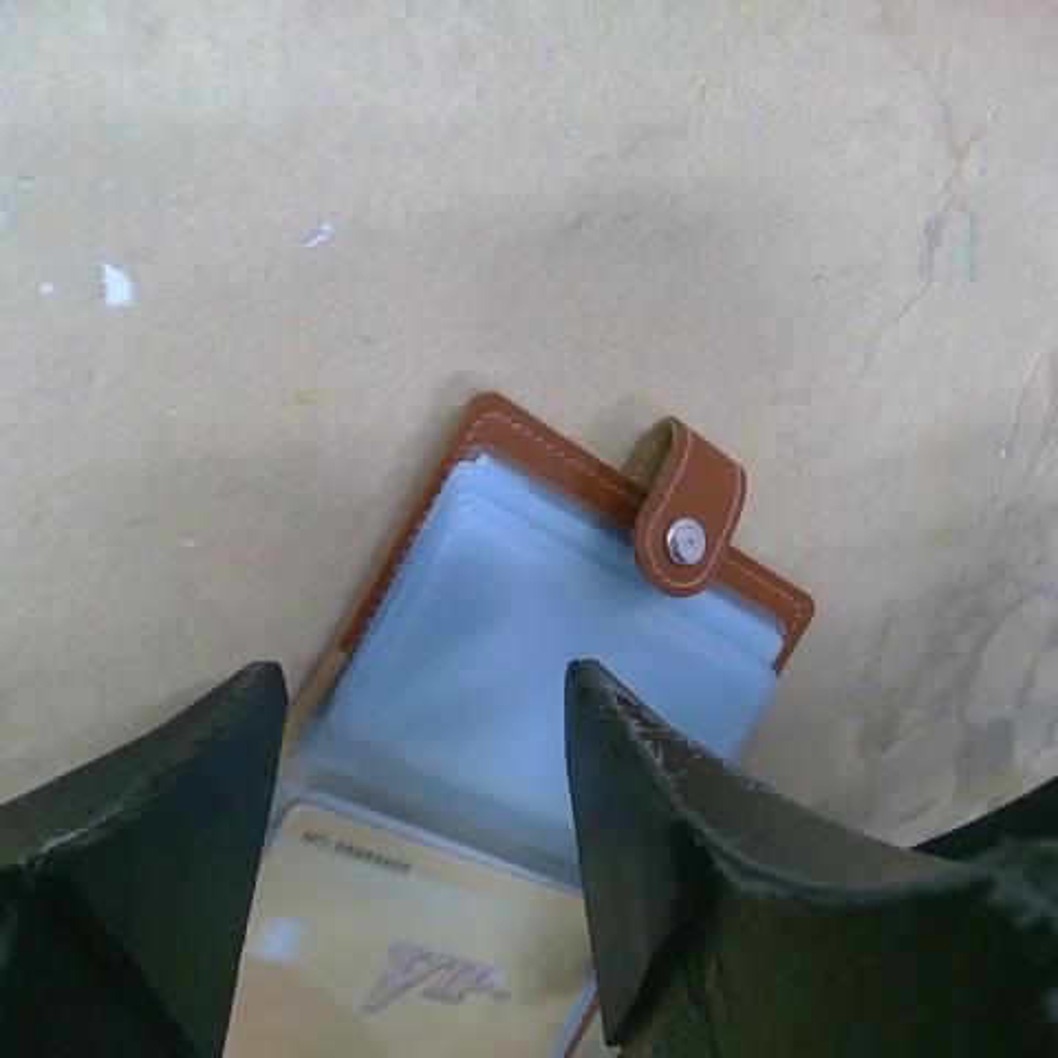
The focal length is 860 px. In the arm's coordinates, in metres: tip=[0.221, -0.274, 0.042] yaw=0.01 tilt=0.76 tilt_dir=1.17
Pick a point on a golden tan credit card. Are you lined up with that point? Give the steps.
Golden tan credit card: pixel (397, 946)
Going straight down, the gripper lands at: (392, 652)
Error right in the image ≈ 0.002 m
Error up in the image ≈ -0.068 m
Image right, in the arm's axes = (cos(yaw), sin(yaw)) = (cos(0.01), sin(0.01)) = (1.000, 0.010)
Image up, in the arm's axes = (-sin(yaw), cos(yaw)) = (-0.010, 1.000)
Move = error right × image right + error up × image up = 0.002 × (1.000, 0.010) + (-0.068) × (-0.010, 1.000) = (0.003, -0.068) m
New position = tip + move = (0.221, -0.274) + (0.003, -0.068) = (0.224, -0.342) m
Length of the move = √(0.003² + (-0.068)²) = 0.068 m
Lined up (within 0.02 m)? 0.068 ≥ 0.02, so no
